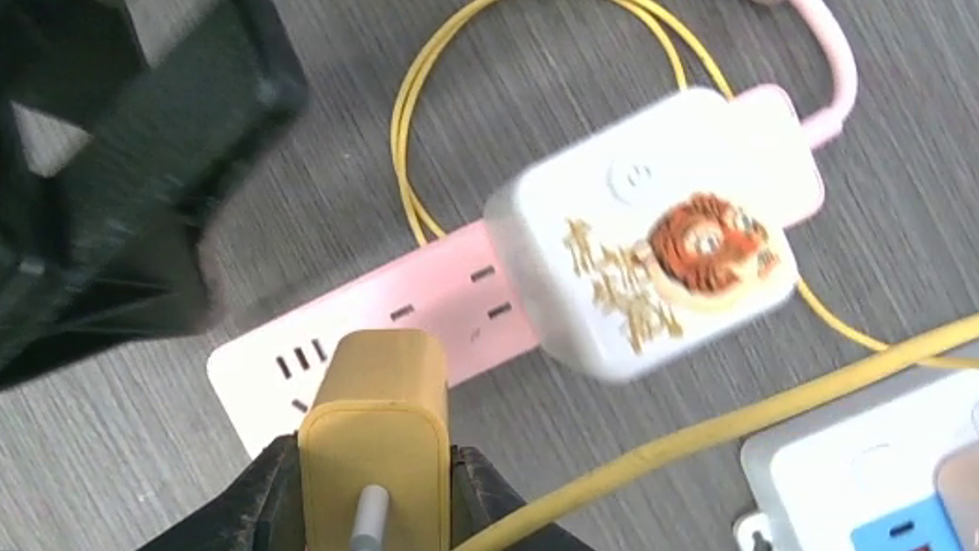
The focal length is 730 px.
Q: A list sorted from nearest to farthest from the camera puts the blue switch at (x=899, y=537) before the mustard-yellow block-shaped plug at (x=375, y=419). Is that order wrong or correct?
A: wrong
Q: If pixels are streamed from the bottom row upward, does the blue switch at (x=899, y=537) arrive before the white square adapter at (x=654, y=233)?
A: yes
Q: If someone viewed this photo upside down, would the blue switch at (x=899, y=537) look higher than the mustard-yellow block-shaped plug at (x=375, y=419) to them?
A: yes
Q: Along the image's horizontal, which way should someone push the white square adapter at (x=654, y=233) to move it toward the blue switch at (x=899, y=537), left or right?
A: right
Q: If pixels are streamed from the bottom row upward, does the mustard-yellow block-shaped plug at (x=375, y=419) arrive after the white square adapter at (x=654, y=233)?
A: no
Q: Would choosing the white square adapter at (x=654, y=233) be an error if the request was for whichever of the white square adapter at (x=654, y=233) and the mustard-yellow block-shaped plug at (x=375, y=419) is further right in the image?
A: no
